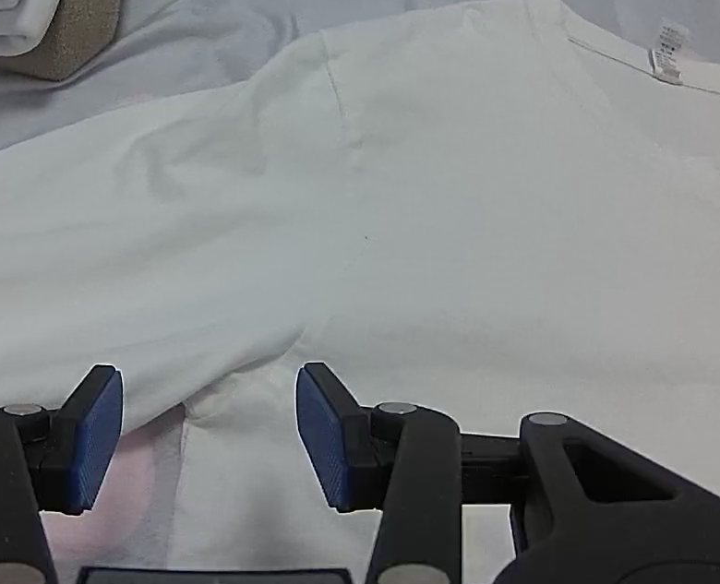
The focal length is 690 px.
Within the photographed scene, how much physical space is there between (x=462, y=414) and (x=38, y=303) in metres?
0.175

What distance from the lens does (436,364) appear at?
27.8 centimetres

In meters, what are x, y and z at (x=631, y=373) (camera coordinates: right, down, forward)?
(0.126, 0.039, 0.301)

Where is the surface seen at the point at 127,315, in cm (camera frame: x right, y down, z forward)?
(-9.1, 1.0, 26.3)

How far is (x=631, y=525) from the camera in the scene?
0.074 meters

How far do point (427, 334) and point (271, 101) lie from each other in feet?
0.412

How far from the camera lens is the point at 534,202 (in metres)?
0.327

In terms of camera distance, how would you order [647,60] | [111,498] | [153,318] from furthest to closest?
1. [647,60]
2. [153,318]
3. [111,498]

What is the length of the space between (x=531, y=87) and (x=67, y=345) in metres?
0.271

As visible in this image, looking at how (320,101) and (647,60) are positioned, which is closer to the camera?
(320,101)

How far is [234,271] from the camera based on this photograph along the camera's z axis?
0.280 metres

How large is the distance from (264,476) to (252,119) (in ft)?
0.510

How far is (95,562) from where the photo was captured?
0.223 meters

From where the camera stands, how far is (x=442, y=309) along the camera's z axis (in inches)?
11.35

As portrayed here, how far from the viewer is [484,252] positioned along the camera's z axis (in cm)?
30.6

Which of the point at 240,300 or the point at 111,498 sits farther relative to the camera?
the point at 240,300

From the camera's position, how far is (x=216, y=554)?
23.4 cm

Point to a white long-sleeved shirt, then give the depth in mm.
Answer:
(441, 229), 304 mm
